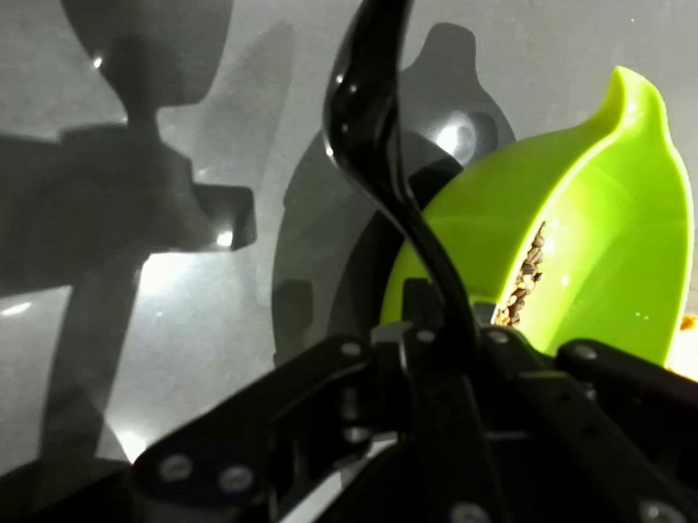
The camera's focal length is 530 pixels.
the spot at pixel (314, 59) camera distance: 211 millimetres.
the spot at pixel (501, 130) depth from viewpoint: 300 millimetres.
the black spoon near (366, 123) depth estimate: 122 millimetres.
camera depth of the spot at pixel (122, 165): 173 millimetres.
closest to lens, the spot at pixel (415, 194) or the spot at pixel (177, 491): The spot at pixel (177, 491).
the spot at pixel (590, 172)/the spot at pixel (665, 51) closer to camera: The spot at pixel (590, 172).
point-to-point distance the black spoon near (366, 123)–the spot at pixel (590, 172): 190 millimetres.
